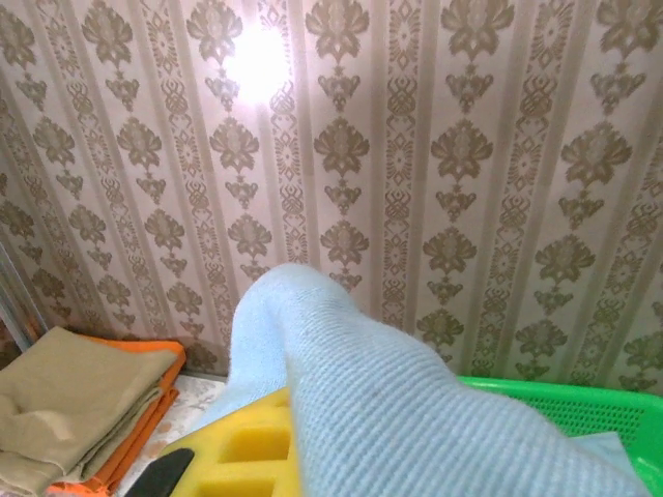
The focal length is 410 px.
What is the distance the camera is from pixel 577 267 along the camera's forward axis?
0.505m

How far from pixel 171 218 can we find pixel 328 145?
10.81 inches

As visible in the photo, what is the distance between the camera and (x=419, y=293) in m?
0.578

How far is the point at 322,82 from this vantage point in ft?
1.501

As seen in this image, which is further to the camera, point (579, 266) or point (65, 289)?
point (65, 289)

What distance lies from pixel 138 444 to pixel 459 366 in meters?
0.507

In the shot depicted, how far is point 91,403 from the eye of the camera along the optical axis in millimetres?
612

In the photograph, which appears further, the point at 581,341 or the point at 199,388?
the point at 199,388

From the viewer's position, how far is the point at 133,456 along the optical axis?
59.9 cm

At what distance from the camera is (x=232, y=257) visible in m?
0.618

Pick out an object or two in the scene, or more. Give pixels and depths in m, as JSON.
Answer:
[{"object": "green basket", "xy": [559, 404], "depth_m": 0.571}]

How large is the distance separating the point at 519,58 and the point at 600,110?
100 mm

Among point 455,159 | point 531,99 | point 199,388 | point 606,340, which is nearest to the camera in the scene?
point 531,99

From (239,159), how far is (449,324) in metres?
0.377

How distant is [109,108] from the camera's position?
1.744 ft

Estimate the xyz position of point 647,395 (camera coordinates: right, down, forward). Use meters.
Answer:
(0.434, 0.203, 0.554)

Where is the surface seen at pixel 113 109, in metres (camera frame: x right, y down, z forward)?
(-0.293, -0.184, 0.531)

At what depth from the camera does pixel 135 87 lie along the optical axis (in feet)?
1.669
